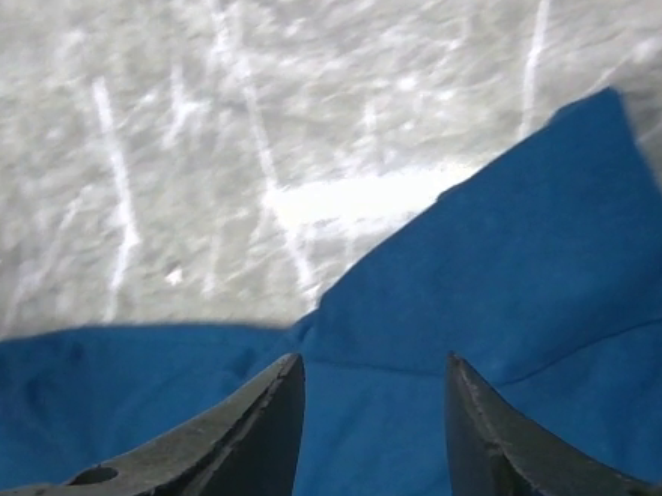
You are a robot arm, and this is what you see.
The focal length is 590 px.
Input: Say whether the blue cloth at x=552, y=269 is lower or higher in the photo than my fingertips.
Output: Higher
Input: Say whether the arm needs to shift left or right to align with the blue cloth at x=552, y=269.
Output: Right
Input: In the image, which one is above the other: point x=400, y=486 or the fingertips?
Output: The fingertips
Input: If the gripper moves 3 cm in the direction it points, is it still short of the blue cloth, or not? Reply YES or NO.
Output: YES
